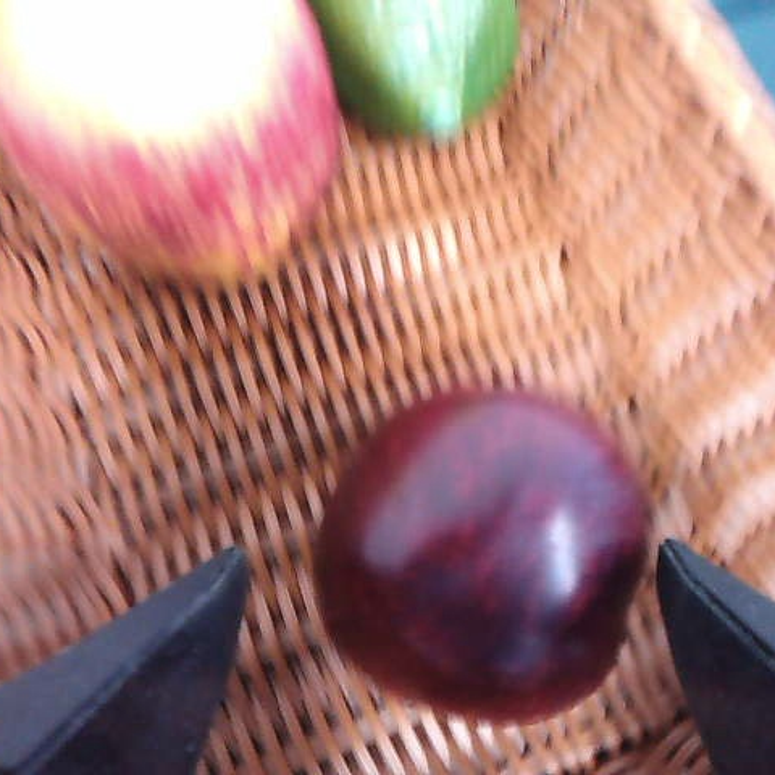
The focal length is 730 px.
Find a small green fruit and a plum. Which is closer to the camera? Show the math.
Small green fruit: pixel (420, 57), depth ≈ 16.7 cm
Plum: pixel (481, 549), depth ≈ 11.6 cm
Depths: 11.6 < 16.7
Answer: plum
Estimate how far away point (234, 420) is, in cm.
18.3
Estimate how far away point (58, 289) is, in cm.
19.0
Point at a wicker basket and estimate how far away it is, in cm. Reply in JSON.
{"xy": [764, 373], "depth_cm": 15.6}
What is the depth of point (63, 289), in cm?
19.1
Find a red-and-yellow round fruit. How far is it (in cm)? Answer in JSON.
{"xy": [162, 129], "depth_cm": 13.6}
